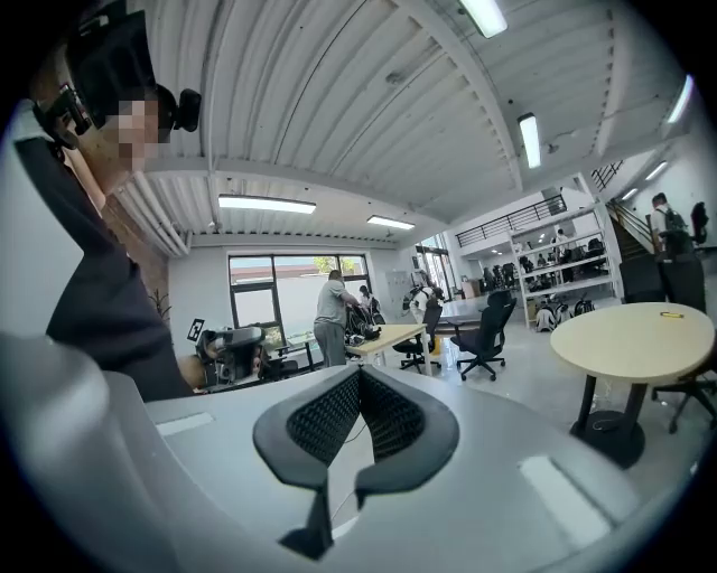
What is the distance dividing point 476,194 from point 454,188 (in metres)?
0.760

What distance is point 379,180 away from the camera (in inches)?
90.54

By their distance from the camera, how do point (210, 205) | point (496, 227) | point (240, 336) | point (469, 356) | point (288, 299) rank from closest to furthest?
1. point (240, 336)
2. point (210, 205)
3. point (469, 356)
4. point (288, 299)
5. point (496, 227)

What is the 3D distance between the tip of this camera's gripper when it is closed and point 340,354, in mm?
1839

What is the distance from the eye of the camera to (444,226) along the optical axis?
4.108m

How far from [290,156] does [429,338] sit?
2.906 meters

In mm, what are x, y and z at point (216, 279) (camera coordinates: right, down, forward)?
(-2749, -58, 2656)

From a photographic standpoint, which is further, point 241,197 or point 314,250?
point 314,250

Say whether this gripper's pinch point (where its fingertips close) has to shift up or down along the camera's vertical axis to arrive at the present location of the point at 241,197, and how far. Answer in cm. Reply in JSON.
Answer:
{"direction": "up", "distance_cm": 98.9}

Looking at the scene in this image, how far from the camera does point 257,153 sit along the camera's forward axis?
4.503 feet

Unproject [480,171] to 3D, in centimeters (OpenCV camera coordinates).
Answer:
(201.6, -187.3, 220.4)

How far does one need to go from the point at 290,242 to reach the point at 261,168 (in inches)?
80.28

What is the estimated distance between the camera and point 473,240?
269.99 inches

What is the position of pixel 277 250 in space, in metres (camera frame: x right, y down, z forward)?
(-1.827, -0.705, 3.445)

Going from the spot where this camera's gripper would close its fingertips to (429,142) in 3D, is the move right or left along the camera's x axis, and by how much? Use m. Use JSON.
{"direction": "right", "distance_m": 0.844}

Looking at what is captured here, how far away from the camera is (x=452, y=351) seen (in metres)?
2.609

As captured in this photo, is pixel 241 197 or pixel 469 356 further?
pixel 469 356

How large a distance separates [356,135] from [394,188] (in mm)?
1264

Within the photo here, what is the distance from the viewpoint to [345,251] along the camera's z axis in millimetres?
4495

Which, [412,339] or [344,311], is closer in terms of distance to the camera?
[344,311]

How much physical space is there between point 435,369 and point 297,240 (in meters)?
3.602

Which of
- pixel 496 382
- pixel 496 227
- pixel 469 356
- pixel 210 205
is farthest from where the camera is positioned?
pixel 496 227

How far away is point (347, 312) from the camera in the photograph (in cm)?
207.0

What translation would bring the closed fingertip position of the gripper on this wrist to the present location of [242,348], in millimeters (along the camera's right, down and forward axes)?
(-212, 70, 158)

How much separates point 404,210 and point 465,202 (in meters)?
1.592

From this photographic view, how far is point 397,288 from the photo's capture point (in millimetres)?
4518

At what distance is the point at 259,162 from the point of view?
1.490 metres
